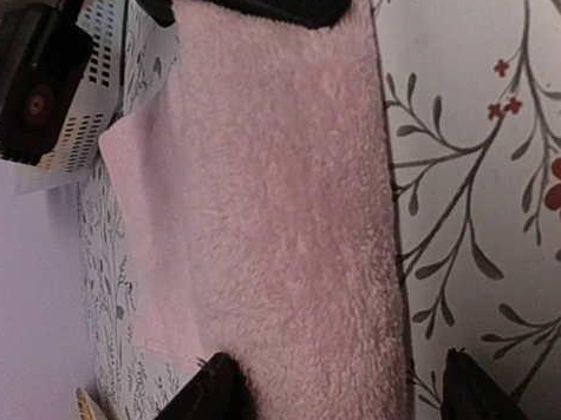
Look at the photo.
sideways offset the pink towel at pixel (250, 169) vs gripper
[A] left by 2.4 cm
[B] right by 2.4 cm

[A] left by 2.4 cm

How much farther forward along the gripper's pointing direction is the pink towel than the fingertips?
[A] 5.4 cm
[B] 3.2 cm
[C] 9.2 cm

[B] 3.2 cm

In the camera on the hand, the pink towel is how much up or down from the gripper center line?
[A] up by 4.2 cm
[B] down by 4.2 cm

[A] up by 4.2 cm

